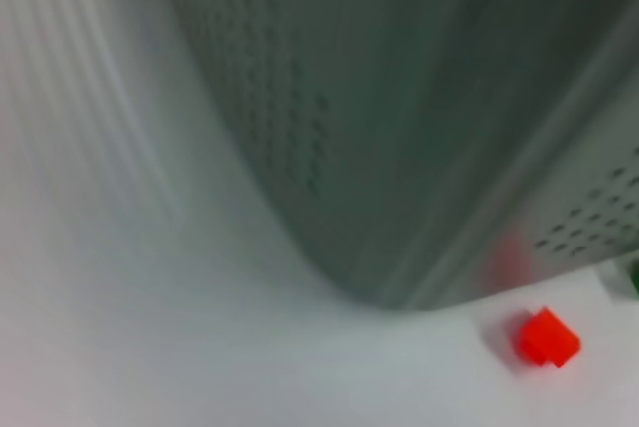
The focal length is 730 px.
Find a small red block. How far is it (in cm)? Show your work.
Position in the image: (544, 340)
Edge pixels: (527, 361), (564, 324)
Size in pixels = sqrt((564 - 527)^2 + (361 - 324)^2) = 52 px
Real size: about 1.6 cm
Distance = focal length * real size / size in pixels = 730 * 1.6 / 52 = 22.5 cm
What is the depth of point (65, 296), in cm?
23.5
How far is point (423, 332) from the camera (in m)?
0.24
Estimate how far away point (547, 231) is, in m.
0.18
